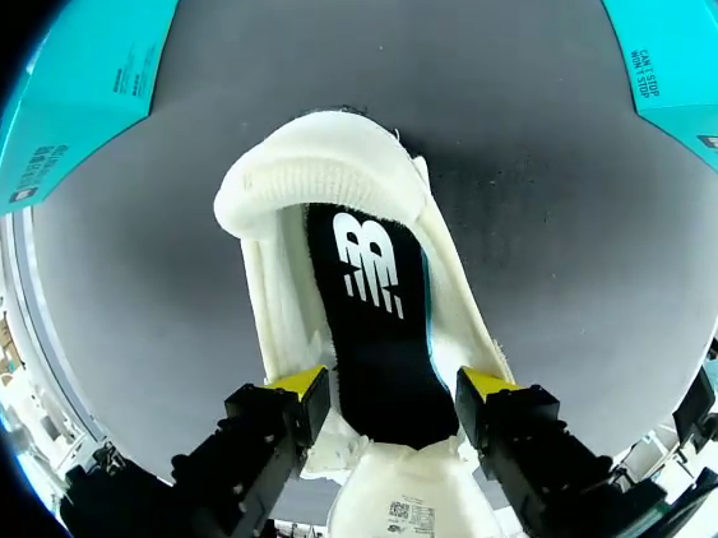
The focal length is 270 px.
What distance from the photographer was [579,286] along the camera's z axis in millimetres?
167

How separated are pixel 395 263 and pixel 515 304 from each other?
0.114 meters

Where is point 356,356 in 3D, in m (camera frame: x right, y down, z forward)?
(-0.002, 0.050, 0.147)

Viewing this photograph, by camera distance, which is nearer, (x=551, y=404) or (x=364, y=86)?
(x=551, y=404)

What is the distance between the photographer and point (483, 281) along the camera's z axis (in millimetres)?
171

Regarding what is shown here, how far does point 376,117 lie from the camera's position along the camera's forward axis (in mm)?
143

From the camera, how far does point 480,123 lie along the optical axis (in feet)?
0.456

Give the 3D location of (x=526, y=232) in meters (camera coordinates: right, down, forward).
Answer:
(0.115, -0.026, 0.158)

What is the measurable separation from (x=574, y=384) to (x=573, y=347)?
0.200 ft

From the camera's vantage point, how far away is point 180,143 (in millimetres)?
152

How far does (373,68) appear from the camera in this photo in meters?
0.133

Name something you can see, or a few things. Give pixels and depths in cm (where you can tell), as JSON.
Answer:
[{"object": "tongue", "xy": [408, 523]}, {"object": "black insole", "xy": [374, 341], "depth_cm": 14.3}, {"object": "heel collar", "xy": [319, 167]}]

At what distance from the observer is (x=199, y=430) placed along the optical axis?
0.249 meters

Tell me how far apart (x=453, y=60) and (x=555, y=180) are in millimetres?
110

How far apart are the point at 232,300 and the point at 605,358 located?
0.372 metres

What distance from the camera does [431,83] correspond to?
0.134 metres
